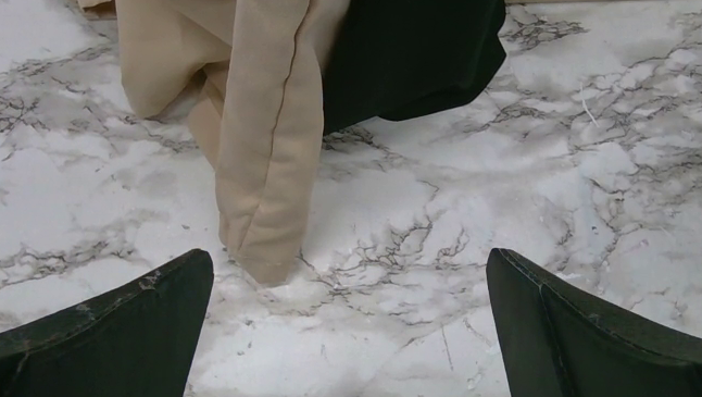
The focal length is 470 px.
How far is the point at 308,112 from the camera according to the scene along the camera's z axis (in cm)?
21.0

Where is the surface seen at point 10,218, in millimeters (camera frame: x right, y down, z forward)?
(-241, 14, 343)

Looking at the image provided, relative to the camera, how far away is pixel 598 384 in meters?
0.077

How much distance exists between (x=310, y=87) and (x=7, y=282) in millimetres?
274

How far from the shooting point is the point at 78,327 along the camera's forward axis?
86 mm

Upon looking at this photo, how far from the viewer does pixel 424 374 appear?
31.1cm

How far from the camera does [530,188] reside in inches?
13.62

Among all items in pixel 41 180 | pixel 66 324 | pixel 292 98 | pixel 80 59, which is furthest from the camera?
pixel 80 59

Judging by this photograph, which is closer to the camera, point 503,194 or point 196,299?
point 196,299

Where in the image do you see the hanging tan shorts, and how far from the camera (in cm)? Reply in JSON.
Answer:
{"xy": [270, 97], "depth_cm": 19.0}

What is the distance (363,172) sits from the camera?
350 millimetres

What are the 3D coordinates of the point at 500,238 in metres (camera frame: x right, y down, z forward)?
(0.109, 0.029, 0.336)

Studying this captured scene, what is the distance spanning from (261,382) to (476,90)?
26.3 centimetres

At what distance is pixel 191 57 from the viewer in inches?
12.61

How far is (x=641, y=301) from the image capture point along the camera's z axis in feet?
1.058

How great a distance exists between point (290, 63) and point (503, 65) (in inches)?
9.94

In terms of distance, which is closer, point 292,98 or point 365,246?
point 292,98

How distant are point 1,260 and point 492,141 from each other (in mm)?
361
